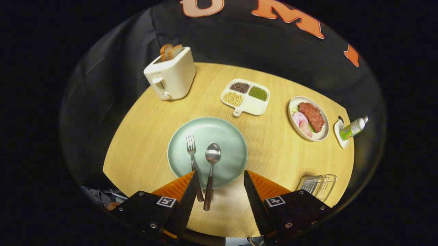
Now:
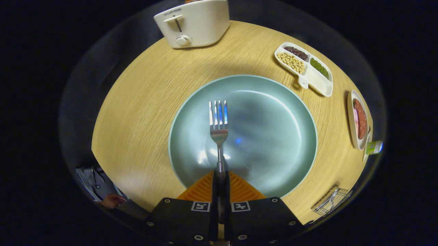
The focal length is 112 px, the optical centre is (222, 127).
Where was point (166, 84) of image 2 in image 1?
[161, 125]
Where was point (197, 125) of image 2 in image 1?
[181, 146]
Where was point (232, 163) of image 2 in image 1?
[202, 163]
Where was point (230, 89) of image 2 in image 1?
[195, 126]
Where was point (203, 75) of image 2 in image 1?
[181, 119]
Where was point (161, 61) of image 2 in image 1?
[155, 109]
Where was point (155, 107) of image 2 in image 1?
[157, 139]
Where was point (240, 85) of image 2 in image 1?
[199, 123]
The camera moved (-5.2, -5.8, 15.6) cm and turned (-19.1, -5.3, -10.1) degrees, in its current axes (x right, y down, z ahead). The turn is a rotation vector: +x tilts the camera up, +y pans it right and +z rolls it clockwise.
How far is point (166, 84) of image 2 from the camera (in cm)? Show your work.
In image 1: (161, 125)
Lens distortion: too large to triangulate
Depth by eye ≈ 19.6 cm
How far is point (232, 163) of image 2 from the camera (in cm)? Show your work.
In image 1: (202, 163)
Lens distortion: too large to triangulate
Depth by eye ≈ 16.0 cm
